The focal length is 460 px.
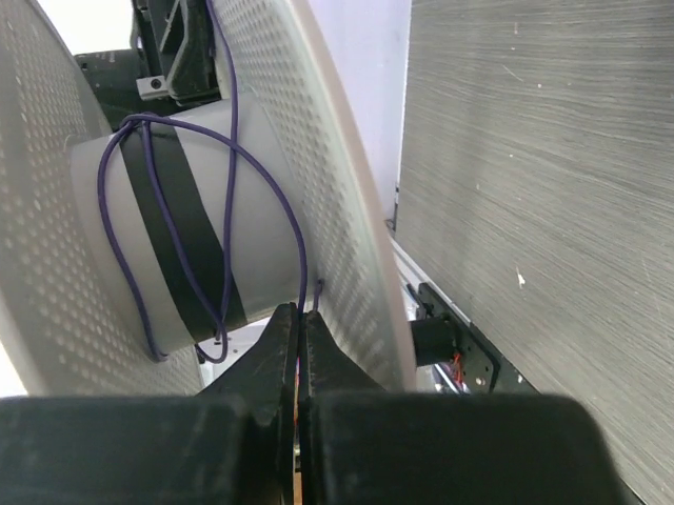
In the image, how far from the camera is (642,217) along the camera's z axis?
1.113 feet

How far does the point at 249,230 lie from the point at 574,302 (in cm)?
36.8

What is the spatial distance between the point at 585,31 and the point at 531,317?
0.862 ft

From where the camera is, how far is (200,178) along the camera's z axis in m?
0.137

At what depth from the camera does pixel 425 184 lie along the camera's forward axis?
2.190ft

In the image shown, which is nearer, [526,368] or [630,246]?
[630,246]

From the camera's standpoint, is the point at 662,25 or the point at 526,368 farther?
the point at 526,368

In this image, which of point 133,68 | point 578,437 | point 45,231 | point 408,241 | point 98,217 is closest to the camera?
point 578,437

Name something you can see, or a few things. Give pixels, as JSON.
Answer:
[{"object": "cable", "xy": [236, 147]}]

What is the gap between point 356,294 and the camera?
0.111 m

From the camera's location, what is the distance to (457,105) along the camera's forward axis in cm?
56.0

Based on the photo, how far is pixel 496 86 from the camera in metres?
0.485

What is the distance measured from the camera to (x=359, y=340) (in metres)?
0.119

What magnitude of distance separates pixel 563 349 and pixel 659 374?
0.095 m

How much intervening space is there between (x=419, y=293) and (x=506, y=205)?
242 mm

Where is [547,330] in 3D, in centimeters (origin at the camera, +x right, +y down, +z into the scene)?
(20.4, 7.6, 45.4)

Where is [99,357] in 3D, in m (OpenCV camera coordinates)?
(-0.059, 0.026, 0.108)

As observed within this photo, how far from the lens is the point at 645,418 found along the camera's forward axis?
357mm
